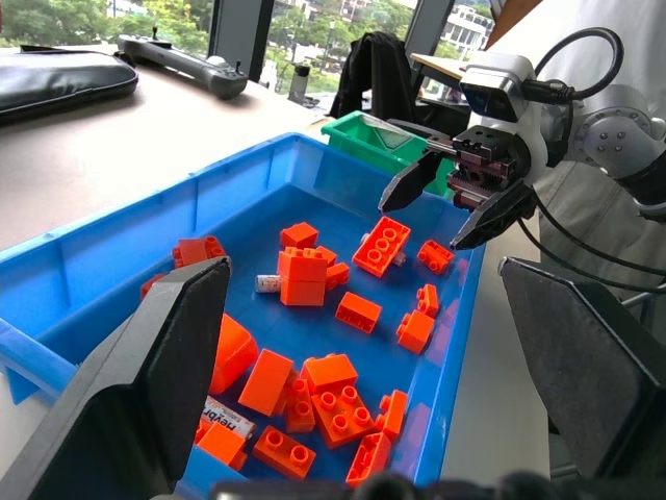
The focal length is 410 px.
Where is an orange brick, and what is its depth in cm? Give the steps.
Position in the image: (281, 452)
Endpoints: (259, 438), (308, 469)
Size in the image = sqrt((308 - 259)**2 + (469 - 438)**2) = 58 px
Physical size ~ 2.9 cm
Depth = focal length * physical size / size in the image = 410 * 2.9 / 58 = 20.5 cm
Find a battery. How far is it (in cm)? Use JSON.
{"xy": [215, 411], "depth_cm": 20.7}
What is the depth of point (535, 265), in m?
0.093
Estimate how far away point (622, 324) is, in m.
0.068
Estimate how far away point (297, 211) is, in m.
0.405
